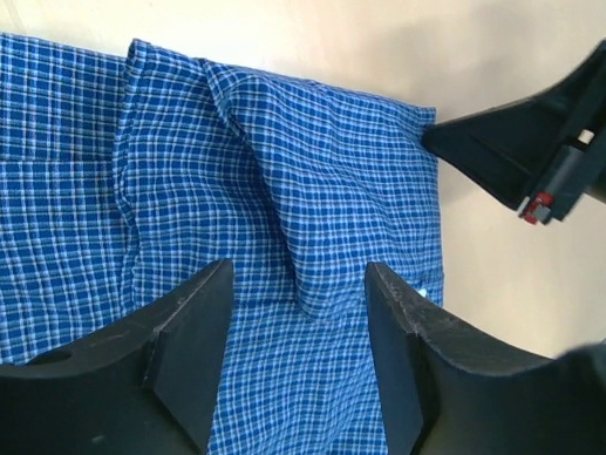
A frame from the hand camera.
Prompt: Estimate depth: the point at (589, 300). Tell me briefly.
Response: Approximately 20.3 in.

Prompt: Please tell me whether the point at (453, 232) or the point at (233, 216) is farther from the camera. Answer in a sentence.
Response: The point at (453, 232) sits farther back.

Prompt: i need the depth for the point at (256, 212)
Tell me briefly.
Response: About 9.0 in.

